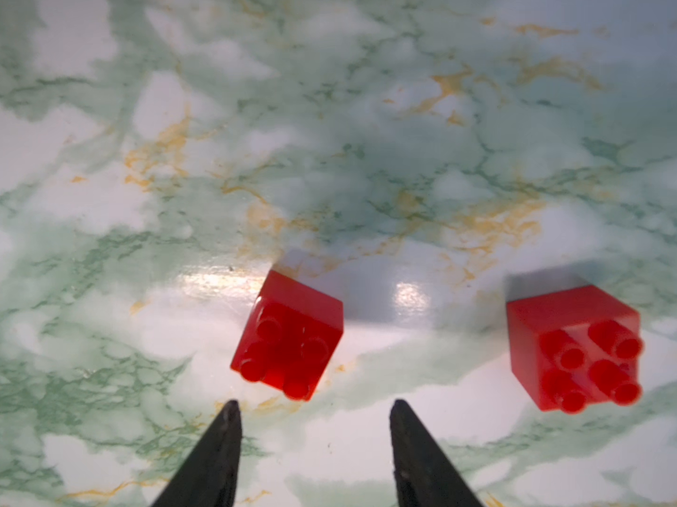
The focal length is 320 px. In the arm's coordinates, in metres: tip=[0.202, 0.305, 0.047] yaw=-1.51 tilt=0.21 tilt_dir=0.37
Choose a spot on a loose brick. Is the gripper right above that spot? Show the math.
Loose brick: pixel (288, 334)
Spot straight below the gripper: (311, 388)
Gap right in the image ≈ -0.008 m
Gap up in the image ≈ 0.017 m
Image right, in the arm's axes = (cos(yaw), sin(yaw)) = (cos(-1.51), sin(-1.51)) = (0.061, -0.998)
Image up, in the arm's axes = (-sin(yaw), cos(yaw)) = (0.998, 0.061)
Move = gap right * image right + gap up * image up = -0.008 * (0.061, -0.998) + 0.017 * (0.998, 0.061) = (0.016, 0.009) m
New position = tip + move = (0.202, 0.305) + (0.016, 0.009) = (0.218, 0.314) m
Distance to move = sqrt(0.016^2 + 0.009^2) = 0.018 m
Lined up (within 0.02 m)? 0.018 < 0.02, so yes
